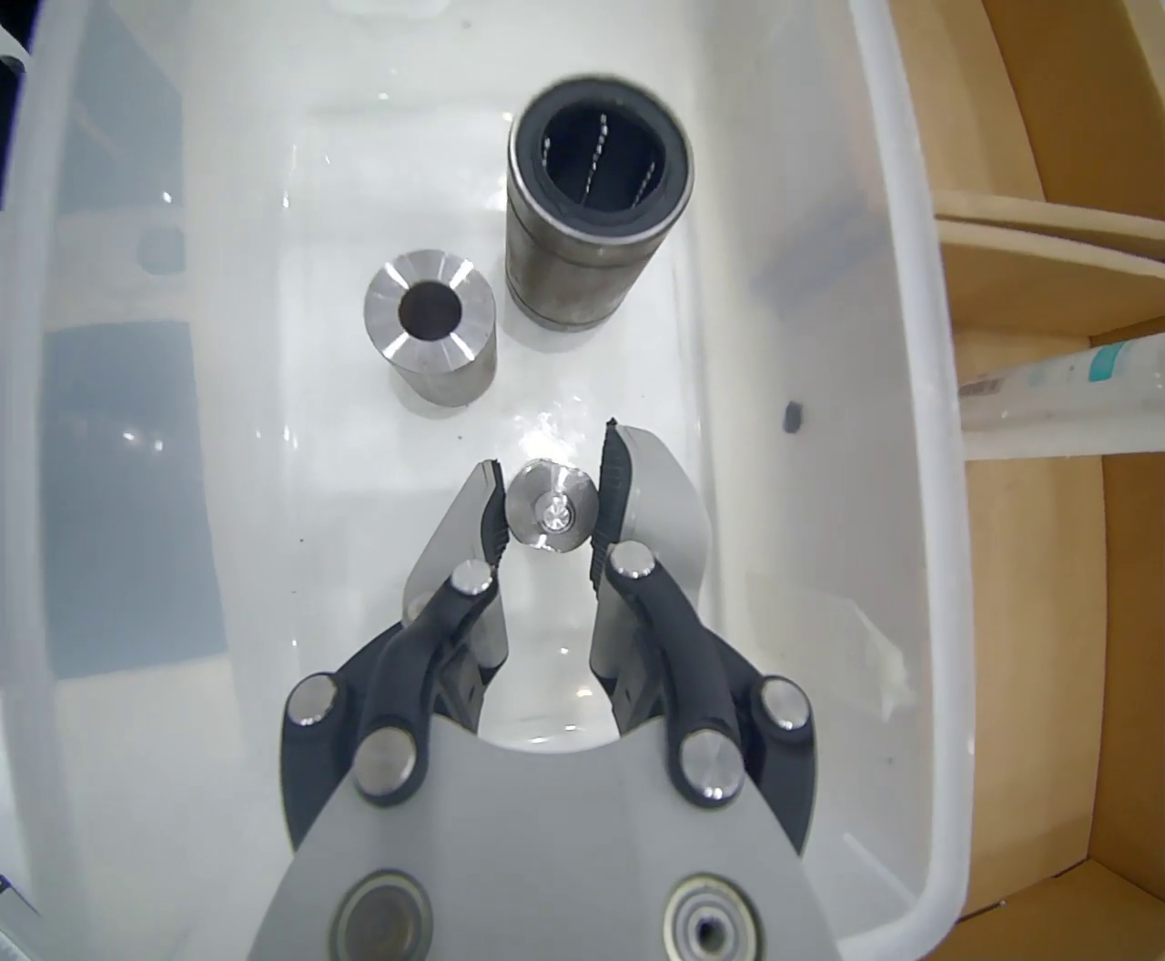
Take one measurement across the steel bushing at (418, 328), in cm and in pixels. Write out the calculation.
Physical size: about 3.7 cm
Edge pixels: (366, 328), (494, 328)
Size in pixels = 494 - 366 = 128 px
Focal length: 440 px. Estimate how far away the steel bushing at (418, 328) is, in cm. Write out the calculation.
Distance from the camera = focal length * physical size / size in pixels = 440 * 3.7 / 128 = 12.7 cm
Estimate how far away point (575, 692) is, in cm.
17.8
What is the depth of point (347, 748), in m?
0.065
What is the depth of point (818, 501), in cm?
12.7
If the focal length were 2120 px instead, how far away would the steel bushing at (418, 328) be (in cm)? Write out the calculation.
Distance from the camera = focal length * physical size / size in pixels = 2120 * 3.7 / 128 = 61.3 cm
